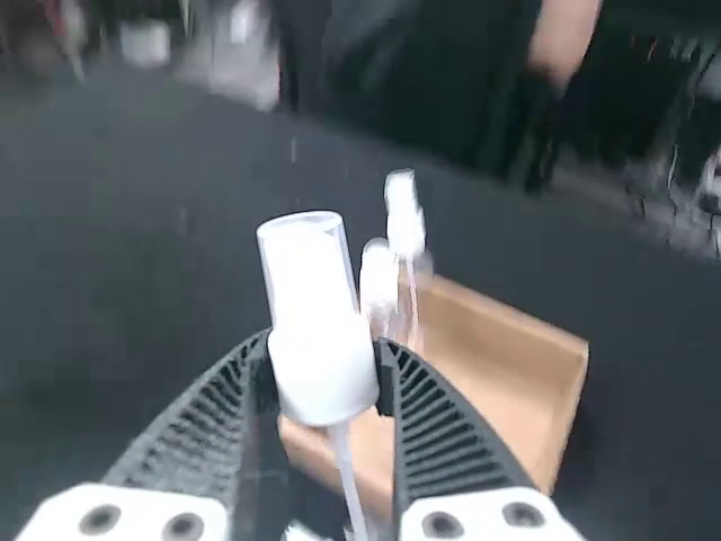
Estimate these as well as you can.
The distance from the camera to the spot at pixel (473, 502) is 7.9 cm.
In terms of distance to the camera, between the spot at pixel (125, 237) and the spot at pixel (417, 434) the larger belongs to the spot at pixel (125, 237).
Relative to the spot at pixel (144, 414), the spot at pixel (375, 222) is further back by 9.1 cm.
In camera coordinates, the spot at pixel (555, 402) has a depth of 34.3 cm.
The spot at pixel (409, 129) appears at a camera distance of 70.5 cm.
The direct distance between the spot at pixel (125, 237) and the spot at pixel (555, 402) works out to 36.3 cm.
